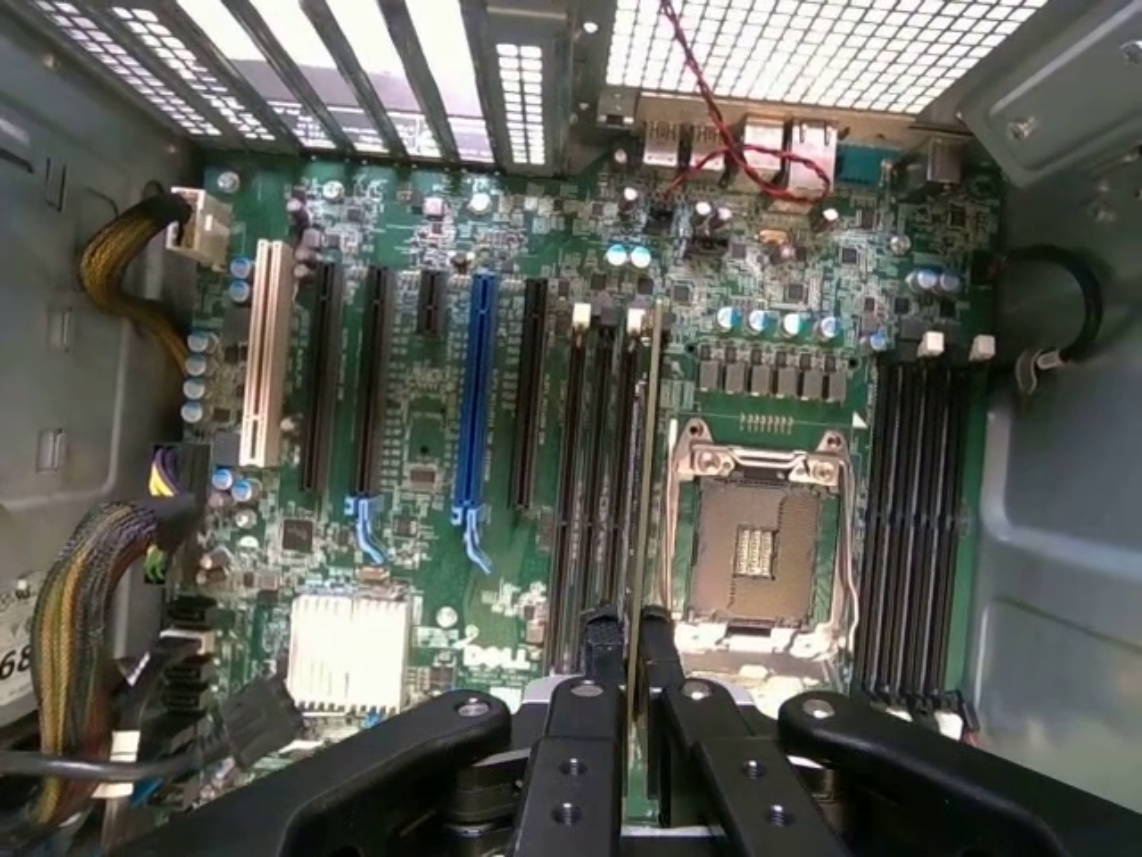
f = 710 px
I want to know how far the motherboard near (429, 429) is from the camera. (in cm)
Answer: 27.9 cm
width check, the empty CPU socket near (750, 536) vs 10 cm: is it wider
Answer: no
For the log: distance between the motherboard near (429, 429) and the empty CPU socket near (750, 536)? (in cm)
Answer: 13.5 cm
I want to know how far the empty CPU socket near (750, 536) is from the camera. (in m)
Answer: 0.281 m
